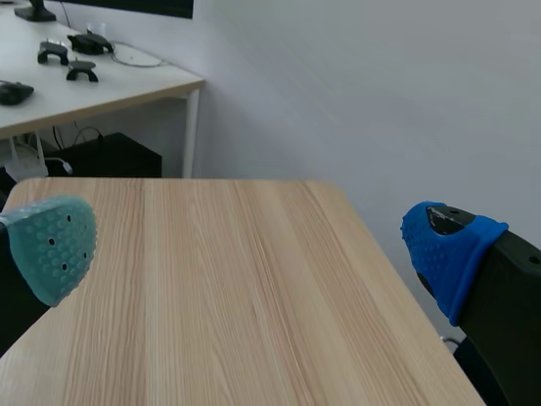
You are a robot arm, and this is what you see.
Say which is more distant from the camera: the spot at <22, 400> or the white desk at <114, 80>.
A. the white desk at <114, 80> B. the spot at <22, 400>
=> A.
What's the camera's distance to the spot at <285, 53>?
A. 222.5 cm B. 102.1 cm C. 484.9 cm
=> B.
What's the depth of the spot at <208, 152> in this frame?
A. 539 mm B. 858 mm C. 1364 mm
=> C.
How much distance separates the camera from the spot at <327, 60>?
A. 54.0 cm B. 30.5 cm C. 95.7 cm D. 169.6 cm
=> C.
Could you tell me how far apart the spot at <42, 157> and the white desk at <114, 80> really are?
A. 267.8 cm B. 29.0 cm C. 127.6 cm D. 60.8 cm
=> B.
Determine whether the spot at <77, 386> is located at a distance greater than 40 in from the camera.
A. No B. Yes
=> A.
